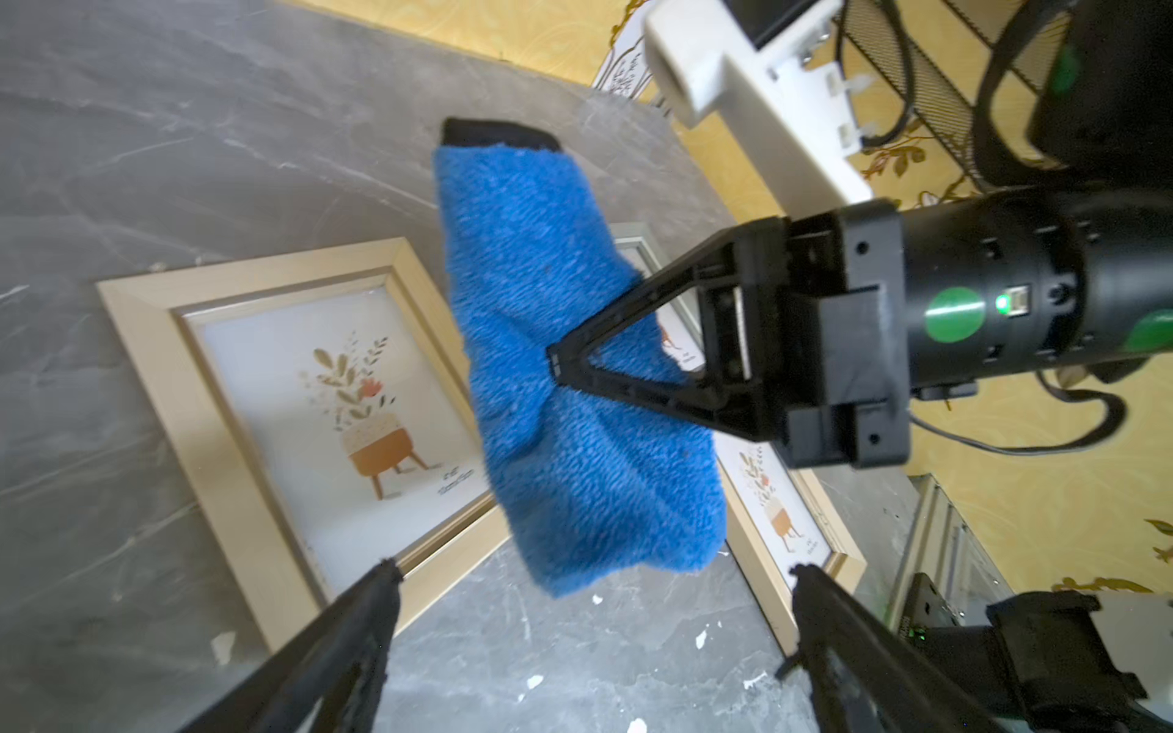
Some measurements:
What does the flower-print card located at (372, 464) measure lengthwise?
It measures roughly 143 millimetres.
Compare the depth of the flower-print card located at (372, 464) and the blue microfibre cloth. Which is farther?
The flower-print card lies farther out.
I'm wondering how far the flower-print card located at (372, 464) is from the blue microfibre cloth located at (605, 479).
I get 148 millimetres.
